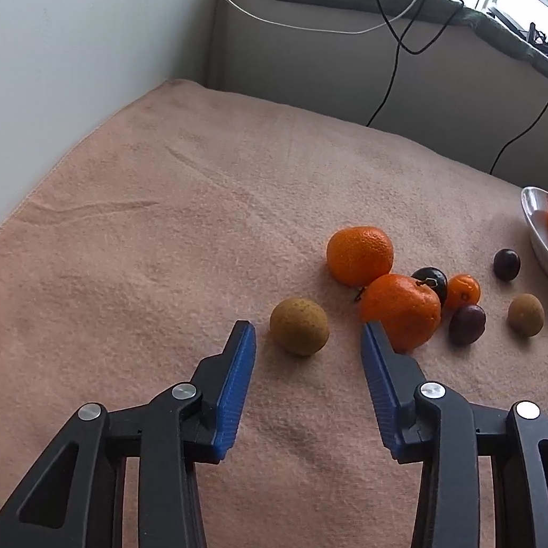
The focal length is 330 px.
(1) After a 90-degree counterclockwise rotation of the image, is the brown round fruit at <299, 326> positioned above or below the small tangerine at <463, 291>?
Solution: below
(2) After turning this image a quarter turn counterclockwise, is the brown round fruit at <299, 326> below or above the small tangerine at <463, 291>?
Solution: below
